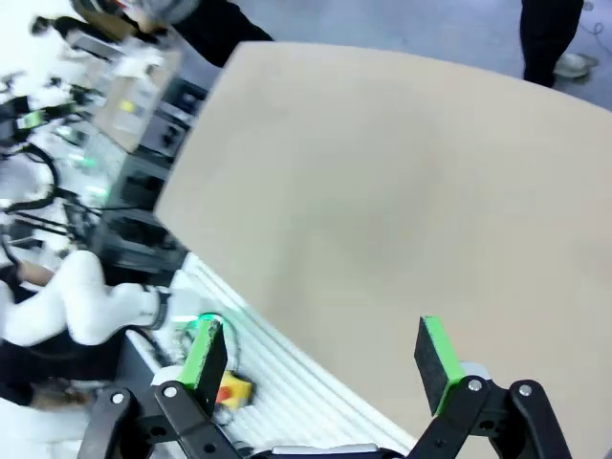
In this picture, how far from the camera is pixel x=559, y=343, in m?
0.358 m
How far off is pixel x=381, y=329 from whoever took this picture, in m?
0.519 m
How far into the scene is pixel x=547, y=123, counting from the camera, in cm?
41.9 cm
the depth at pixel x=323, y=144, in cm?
66.2 cm
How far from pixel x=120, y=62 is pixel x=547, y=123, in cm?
267.1 cm
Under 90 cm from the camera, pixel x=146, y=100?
no
